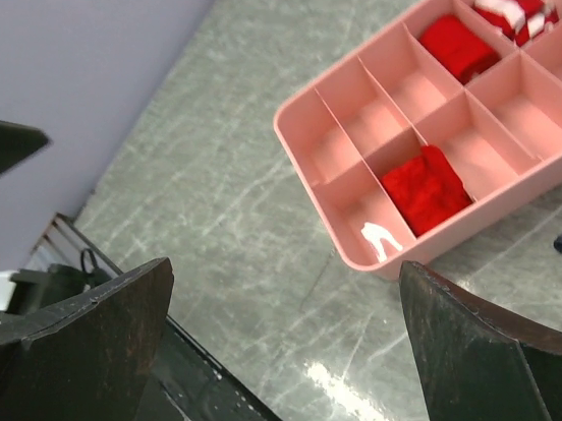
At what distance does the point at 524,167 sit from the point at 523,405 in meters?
0.352

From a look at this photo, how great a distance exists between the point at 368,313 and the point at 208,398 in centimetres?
21.9

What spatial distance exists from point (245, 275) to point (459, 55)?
0.353 meters

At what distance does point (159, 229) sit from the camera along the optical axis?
2.073 feet

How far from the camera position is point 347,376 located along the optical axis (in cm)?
40.2

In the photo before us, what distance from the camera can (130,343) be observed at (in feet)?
0.381

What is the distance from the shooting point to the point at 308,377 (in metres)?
0.422

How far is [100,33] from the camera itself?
72.5 cm

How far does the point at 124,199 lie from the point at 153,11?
1.214ft

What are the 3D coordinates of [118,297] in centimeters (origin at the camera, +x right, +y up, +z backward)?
(-4.4, -2.3, -10.9)

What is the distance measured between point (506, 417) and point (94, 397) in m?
0.090

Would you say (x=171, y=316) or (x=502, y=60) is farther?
(x=171, y=316)

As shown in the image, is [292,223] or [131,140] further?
[131,140]

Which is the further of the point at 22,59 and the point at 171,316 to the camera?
the point at 22,59

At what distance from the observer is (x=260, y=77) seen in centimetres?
64.8

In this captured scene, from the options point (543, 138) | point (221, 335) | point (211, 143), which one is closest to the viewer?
point (543, 138)

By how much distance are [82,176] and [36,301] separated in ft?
1.205

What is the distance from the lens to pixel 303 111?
1.591 ft

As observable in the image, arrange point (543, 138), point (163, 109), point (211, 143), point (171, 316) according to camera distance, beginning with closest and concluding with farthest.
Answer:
point (543, 138), point (171, 316), point (211, 143), point (163, 109)

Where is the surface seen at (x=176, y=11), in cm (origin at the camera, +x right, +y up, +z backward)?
(-20.7, 39.6, -80.9)

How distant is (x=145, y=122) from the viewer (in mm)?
766

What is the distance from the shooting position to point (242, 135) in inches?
24.23

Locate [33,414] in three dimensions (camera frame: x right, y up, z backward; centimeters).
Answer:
(-4.6, -3.8, -7.5)
